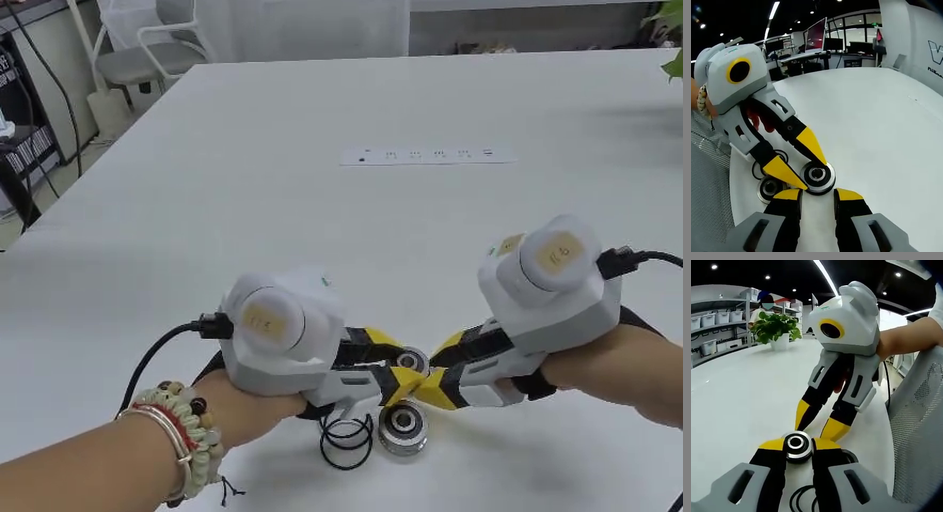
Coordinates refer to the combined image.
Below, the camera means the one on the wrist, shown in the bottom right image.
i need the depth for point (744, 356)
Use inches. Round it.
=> 24 in, roughly.
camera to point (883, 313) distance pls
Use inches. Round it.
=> Close to 159 in.
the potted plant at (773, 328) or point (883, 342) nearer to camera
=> Point (883, 342), I think.
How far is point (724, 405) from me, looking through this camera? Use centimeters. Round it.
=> That's 18 cm.
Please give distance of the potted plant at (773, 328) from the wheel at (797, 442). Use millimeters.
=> It comes to 731 mm.
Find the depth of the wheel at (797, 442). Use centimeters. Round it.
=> Roughly 12 cm.
